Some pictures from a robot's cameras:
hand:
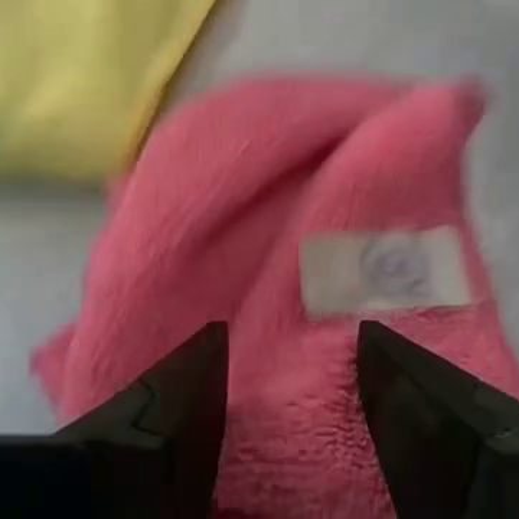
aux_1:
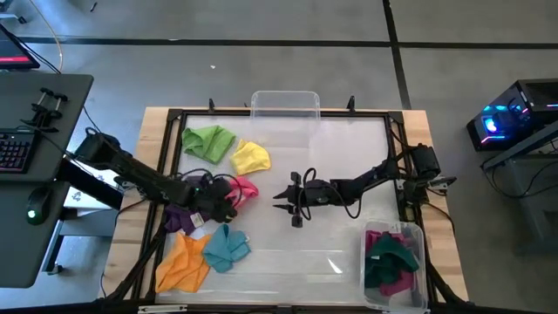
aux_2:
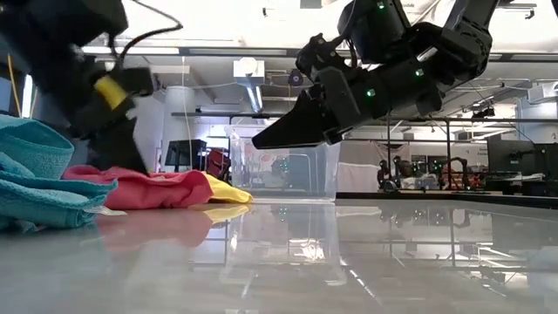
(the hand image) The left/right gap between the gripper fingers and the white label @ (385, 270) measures 1 inch right.
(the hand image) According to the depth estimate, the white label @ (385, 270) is 5 inches from the camera.
